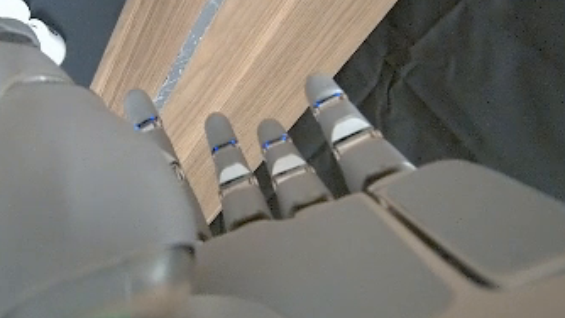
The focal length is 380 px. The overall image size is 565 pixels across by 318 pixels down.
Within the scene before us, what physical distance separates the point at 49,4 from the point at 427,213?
0.213 metres

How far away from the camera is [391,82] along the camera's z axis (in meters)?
0.553

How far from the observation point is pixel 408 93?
1.771 feet

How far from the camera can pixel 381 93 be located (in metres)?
0.559

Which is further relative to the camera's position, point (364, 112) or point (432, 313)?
point (364, 112)

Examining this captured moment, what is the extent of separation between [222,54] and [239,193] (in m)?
0.330

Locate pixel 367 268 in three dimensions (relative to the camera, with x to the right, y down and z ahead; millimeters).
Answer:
(12, 16, 67)

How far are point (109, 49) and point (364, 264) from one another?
32.2 centimetres

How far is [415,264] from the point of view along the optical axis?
0.224 ft

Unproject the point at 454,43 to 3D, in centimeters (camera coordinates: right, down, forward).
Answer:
(19.0, -12.7, 50.7)

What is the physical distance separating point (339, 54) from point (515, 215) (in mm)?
495

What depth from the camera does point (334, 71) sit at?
571 mm

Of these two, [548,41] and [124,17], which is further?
[548,41]

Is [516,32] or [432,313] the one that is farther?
[516,32]

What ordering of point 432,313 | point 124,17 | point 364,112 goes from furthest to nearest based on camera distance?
point 364,112, point 124,17, point 432,313

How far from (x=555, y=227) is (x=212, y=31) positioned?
351 millimetres

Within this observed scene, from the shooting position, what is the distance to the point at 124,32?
315mm

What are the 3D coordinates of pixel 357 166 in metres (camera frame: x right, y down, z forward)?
(0.018, 0.001, 0.106)

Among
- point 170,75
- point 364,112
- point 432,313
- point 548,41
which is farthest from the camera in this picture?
point 364,112

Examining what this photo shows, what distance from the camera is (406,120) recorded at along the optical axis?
538 millimetres

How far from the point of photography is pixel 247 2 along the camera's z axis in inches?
14.99

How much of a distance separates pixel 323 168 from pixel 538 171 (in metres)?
0.235

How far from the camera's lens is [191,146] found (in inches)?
19.96
